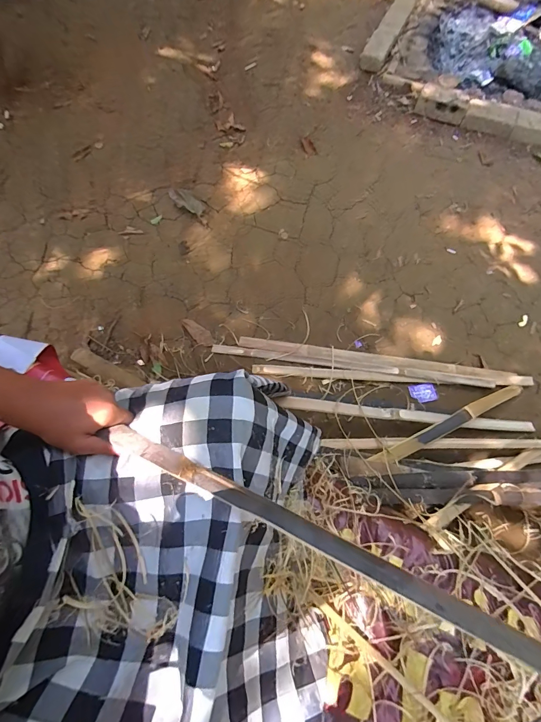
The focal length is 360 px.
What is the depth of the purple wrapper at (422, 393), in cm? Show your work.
Opposite edges: (409, 393), (438, 393)
Actual size ≈ 9.3 cm
Size in the image = 438 - 409 = 29 px
Distance = focal length · actual size / size in the image = 360 · 9.3 / 29 = 115.4 cm
